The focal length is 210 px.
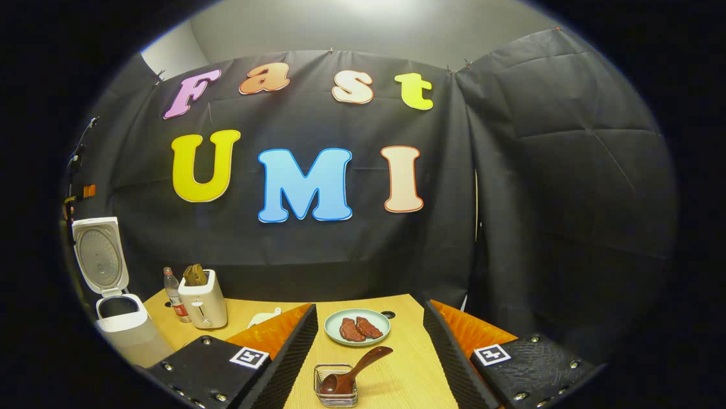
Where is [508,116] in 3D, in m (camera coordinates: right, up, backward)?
(0.642, 0.463, -0.678)

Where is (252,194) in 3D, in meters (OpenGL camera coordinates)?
(-0.405, 0.048, -0.682)

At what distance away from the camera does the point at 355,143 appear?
79.5cm

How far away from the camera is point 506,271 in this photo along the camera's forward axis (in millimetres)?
605

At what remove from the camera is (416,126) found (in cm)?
86.6

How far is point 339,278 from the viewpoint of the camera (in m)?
0.727

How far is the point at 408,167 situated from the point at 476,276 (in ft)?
1.958

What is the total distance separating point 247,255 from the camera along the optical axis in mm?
657

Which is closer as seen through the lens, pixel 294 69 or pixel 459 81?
pixel 294 69

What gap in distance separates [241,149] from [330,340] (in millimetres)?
798

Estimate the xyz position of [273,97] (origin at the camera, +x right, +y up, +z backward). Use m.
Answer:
(-0.388, 0.531, -0.724)

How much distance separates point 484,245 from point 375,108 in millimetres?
817

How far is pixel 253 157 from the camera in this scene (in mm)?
690

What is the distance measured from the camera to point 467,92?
2.995 ft

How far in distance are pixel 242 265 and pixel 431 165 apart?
34.93 inches

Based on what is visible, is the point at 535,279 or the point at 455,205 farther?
the point at 455,205

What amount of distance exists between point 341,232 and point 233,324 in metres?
0.545

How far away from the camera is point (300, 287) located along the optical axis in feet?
2.262

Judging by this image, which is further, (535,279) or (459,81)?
(459,81)

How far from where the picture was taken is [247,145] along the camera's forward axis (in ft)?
2.251

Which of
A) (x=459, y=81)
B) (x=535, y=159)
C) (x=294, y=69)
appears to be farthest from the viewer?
(x=459, y=81)

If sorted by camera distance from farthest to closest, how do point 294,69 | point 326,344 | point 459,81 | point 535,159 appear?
point 459,81
point 294,69
point 535,159
point 326,344

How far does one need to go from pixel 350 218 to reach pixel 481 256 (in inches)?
22.40
